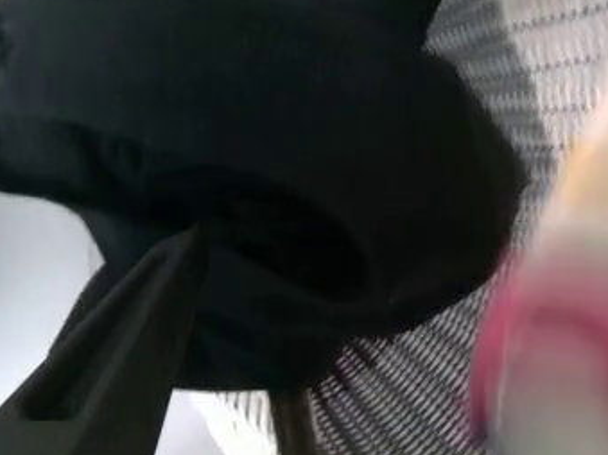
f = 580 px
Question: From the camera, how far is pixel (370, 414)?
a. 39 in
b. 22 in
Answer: b

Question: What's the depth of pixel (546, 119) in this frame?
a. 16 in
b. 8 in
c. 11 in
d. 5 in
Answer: a

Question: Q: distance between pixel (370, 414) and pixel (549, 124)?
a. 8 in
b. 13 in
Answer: b

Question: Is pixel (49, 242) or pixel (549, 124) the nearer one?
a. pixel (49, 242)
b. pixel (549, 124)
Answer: b

